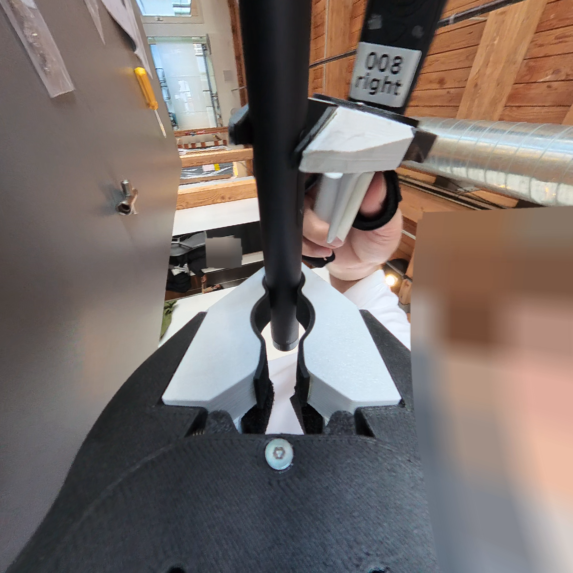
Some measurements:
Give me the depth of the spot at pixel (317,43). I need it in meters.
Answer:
3.945 meters
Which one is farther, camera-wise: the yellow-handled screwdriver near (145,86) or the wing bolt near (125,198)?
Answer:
the yellow-handled screwdriver
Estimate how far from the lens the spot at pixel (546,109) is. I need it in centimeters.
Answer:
161.9 centimeters
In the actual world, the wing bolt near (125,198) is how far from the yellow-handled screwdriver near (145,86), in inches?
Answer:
14.5 inches
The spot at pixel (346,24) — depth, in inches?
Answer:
123.5 inches
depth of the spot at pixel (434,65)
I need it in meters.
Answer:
2.249 meters
